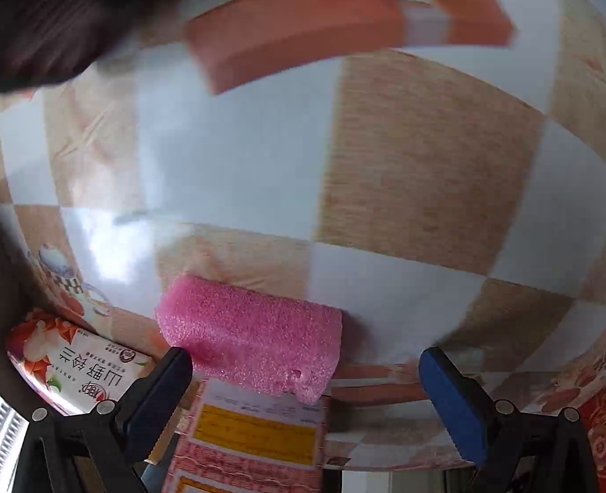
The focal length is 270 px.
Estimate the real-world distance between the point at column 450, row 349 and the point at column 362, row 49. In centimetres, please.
About 12.7 centimetres
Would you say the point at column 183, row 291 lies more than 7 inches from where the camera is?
Nope
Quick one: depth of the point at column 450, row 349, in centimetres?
About 11.1 centimetres
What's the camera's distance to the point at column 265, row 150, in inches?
About 3.1 inches
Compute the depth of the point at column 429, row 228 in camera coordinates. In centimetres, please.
About 8.3 centimetres
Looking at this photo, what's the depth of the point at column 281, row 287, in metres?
About 0.105 metres
